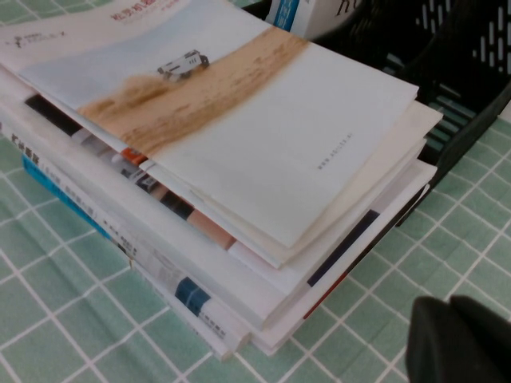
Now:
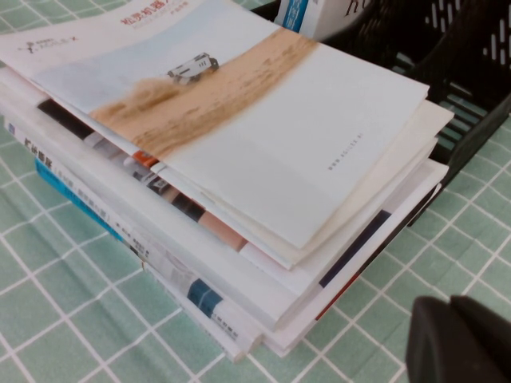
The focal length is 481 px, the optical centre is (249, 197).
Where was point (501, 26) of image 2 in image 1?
[491, 29]
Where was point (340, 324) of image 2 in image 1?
[328, 323]
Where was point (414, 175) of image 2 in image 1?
[403, 175]
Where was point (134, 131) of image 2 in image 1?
[123, 128]
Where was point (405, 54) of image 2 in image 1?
[395, 55]
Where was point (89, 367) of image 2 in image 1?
[75, 365]
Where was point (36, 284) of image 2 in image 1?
[22, 281]
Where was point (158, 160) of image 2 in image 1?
[147, 158]
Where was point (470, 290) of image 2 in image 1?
[457, 290]
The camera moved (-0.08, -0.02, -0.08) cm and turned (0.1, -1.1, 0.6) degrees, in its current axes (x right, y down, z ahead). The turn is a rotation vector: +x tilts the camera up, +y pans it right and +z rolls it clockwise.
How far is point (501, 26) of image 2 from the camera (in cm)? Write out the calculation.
In image 1: (491, 29)
Lens distortion: small
With the camera's turn undone = (491, 29) rotated by (-0.1, 1.1, -0.6) degrees = (501, 26)
Disparity in x = 501 - 501 = 0 px, too small to triangulate
Depth by eye ≈ 55.1 cm
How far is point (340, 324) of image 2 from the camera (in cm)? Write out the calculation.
In image 1: (328, 323)
Lens distortion: small
With the camera's turn undone = (328, 323) rotated by (-0.1, 1.1, -0.6) degrees = (339, 323)
Disparity in x = 339 - 340 = -1 px, too small to triangulate
Depth by eye ≈ 35.8 cm
